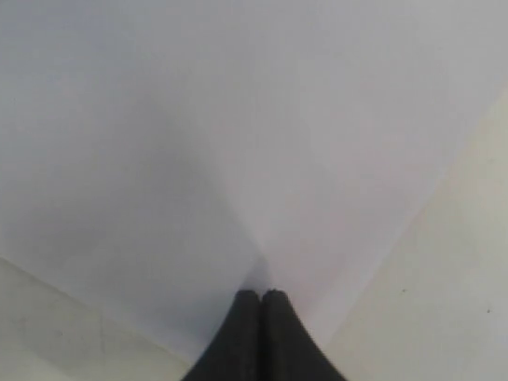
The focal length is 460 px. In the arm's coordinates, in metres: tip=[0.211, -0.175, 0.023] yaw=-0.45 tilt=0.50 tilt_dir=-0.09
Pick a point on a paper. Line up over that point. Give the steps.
Paper: pixel (165, 156)
Where the gripper would land: (252, 318)
Error right in the image: about -0.024 m
Error up in the image: about 0.044 m
Image right, in the arm's axes = (cos(yaw), sin(yaw)) = (cos(-0.45), sin(-0.45)) = (0.900, -0.435)
Image up, in the arm's axes = (-sin(yaw), cos(yaw)) = (0.435, 0.900)
Move = error right * image right + error up * image up = -0.024 * (0.900, -0.435) + 0.044 * (0.435, 0.900) = (-0.002, 0.050) m
New position = tip + move = (0.211, -0.175) + (-0.002, 0.050) = (0.209, -0.125) m
Length of the move = sqrt((-0.002)^2 + 0.050^2) = 0.050 m
Lined up already (within 0.02 m)? 0.050 >= 0.02, so no
